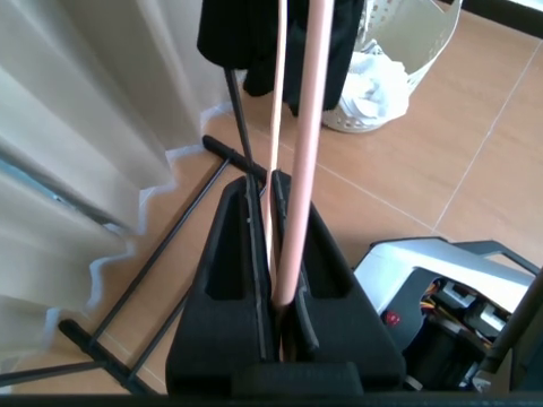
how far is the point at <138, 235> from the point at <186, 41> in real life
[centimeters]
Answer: 63.1
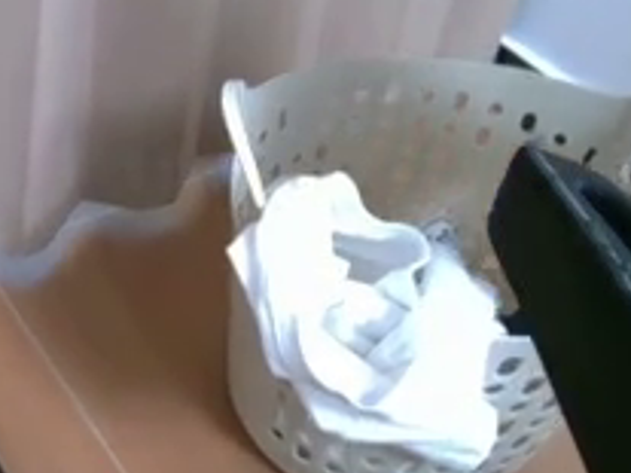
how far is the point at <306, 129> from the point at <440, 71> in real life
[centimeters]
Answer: 15.1
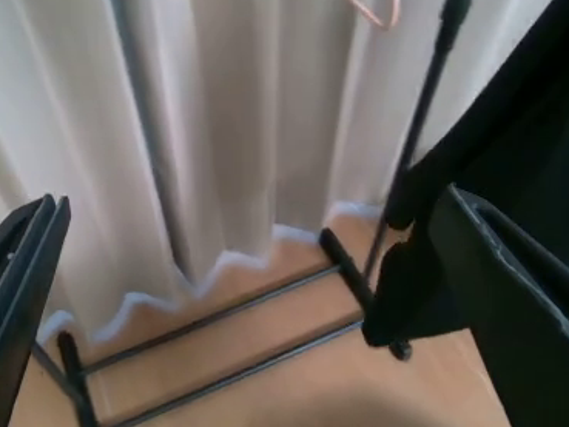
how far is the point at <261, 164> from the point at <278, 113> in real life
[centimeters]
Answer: 11.6
